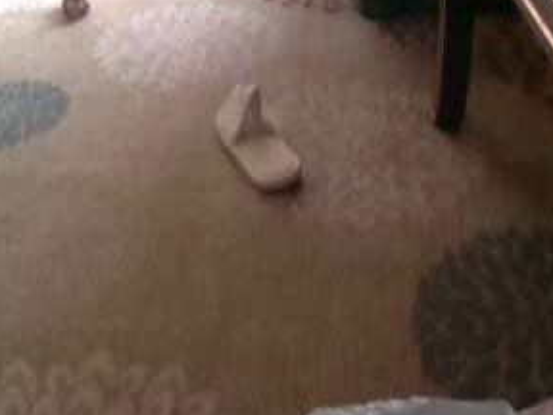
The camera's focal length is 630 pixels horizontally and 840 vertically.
**distance camera the point at column 181, row 70
a. 1.37 m b. 2.67 m c. 5.22 m d. 0.70 m**
a.

**Work out how far the point at column 290, row 398 is from the camera's viewpoint.
a. 0.12 m b. 0.21 m c. 0.38 m d. 0.69 m**
d.

**depth check: the point at column 131, row 25 vs the point at column 348, row 364, which is farther
a. the point at column 348, row 364 b. the point at column 131, row 25**
b.

**Please report the distance between the lens and the point at column 488, row 260.
a. 0.34 m b. 0.84 m c. 0.54 m**
b.

**What is the depth value of the point at column 383, row 373?
a. 0.70 m b. 0.33 m c. 0.48 m**
a.

**Is the separation between the point at column 287, row 110 and the camera under 0.7 m?
a. Yes b. No**
b.

**How distant is the point at column 287, row 110 from the point at column 131, row 25?
a. 0.31 m b. 0.17 m c. 0.97 m d. 0.55 m**
d.

